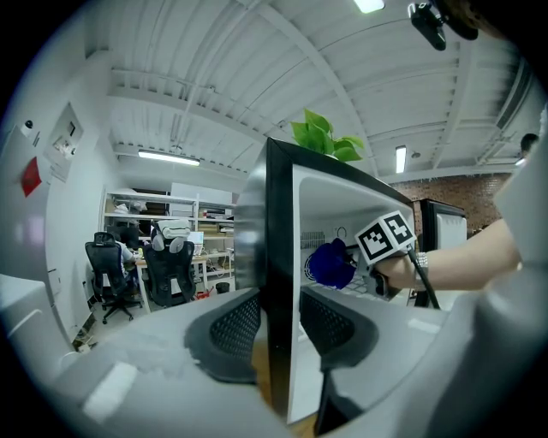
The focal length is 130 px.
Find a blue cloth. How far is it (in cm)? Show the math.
Pixel: (330, 263)
Opposite edges: (316, 282), (347, 251)
Size in the image = √((347 − 316)² + (282 − 251)²) = 44 px
Physical size ≈ 10.8 cm
Depth = focal length × physical size / size in the image = 130 × 10.8 / 44 = 31.9 cm
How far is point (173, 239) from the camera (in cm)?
98.3
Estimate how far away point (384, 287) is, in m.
0.186
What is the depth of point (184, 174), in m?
3.125
